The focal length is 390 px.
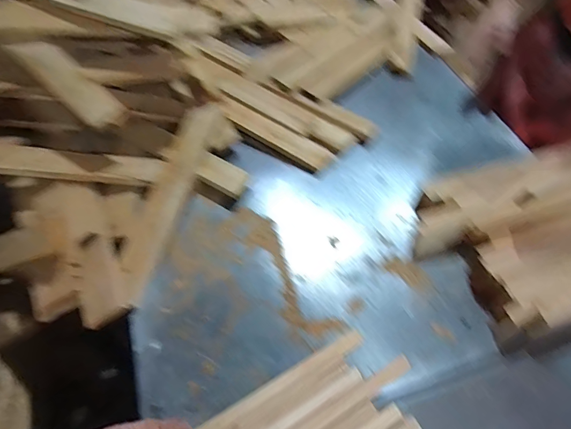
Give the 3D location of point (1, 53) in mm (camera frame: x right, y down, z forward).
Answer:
(-545, -309, 767)

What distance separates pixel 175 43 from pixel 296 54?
0.333 meters

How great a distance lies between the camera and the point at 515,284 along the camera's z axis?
69.0 cm

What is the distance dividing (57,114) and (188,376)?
0.614 metres

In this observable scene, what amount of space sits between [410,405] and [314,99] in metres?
0.750

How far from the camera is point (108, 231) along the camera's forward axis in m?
0.757

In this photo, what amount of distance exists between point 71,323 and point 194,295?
376mm

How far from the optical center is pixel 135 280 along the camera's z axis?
2.372 feet

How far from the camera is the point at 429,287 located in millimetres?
753

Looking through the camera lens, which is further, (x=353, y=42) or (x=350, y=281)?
(x=353, y=42)

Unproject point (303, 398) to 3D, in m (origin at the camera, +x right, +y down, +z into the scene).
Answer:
(0.020, 0.210, 0.454)

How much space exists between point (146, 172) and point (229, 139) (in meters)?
0.201

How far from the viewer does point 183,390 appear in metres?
0.635

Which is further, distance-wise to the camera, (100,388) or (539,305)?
(100,388)

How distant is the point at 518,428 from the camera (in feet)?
2.042

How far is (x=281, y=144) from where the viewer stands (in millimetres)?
951

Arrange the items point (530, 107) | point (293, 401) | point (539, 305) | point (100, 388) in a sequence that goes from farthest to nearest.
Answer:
point (530, 107) > point (100, 388) > point (539, 305) > point (293, 401)

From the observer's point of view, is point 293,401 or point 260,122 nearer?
point 293,401

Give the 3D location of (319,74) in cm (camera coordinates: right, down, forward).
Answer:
(9.4, -38.4, 107.8)

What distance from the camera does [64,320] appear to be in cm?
90.9

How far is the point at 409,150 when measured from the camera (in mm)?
975

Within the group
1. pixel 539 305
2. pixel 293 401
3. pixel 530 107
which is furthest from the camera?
pixel 530 107

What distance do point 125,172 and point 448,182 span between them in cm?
67.3
